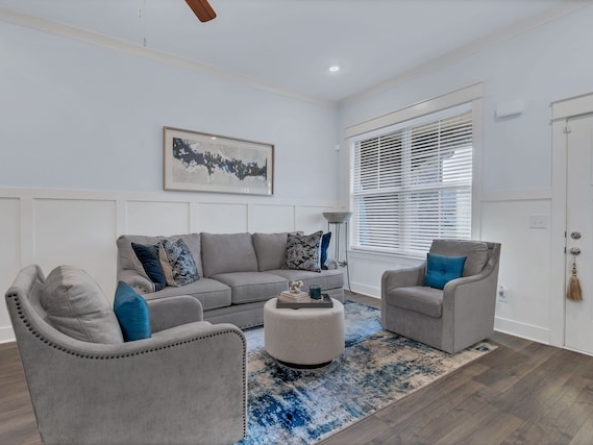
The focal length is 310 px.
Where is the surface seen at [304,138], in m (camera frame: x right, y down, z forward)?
(0.12, -1.29, 4.73)

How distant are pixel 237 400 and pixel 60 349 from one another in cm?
75

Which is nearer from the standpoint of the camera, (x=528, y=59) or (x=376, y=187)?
(x=528, y=59)

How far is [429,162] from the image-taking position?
3946 mm

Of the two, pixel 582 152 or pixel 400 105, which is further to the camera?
pixel 400 105

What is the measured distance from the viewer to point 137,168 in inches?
133

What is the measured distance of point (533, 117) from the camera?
9.68 feet

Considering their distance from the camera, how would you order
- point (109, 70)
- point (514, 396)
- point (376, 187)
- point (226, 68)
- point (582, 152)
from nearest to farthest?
point (514, 396) < point (582, 152) < point (109, 70) < point (226, 68) < point (376, 187)

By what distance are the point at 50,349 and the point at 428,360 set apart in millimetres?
2453

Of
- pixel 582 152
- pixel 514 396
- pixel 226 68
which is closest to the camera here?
pixel 514 396

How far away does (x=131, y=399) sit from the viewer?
1.17m

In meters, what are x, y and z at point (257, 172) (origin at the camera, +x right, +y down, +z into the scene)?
(-0.53, -0.68, 4.21)

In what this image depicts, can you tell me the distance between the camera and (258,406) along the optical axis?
1837mm

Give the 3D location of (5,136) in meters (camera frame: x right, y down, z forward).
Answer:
(-2.62, -0.78, 2.72)

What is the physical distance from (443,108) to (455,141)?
0.40 m

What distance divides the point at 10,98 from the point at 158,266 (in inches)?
79.6

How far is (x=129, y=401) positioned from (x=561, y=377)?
2.77 metres

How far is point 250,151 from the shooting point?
4145 millimetres

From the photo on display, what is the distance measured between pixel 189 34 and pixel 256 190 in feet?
6.26

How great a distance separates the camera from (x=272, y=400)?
1899 millimetres

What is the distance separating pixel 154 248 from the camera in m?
2.87

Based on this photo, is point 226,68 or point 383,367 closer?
point 383,367

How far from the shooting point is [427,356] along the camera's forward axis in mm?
2521
